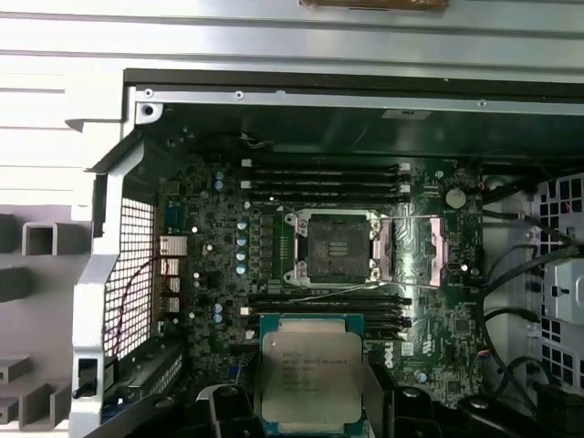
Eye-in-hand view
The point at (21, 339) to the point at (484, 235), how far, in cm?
Around 47.1 cm.
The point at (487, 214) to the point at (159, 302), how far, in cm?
Around 33.1 cm.
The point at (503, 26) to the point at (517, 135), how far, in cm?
Around 19.3 cm.
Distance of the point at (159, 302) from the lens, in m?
Around 0.320 m.
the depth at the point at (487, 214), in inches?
Around 14.4 in.
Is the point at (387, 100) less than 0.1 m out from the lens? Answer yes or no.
No.
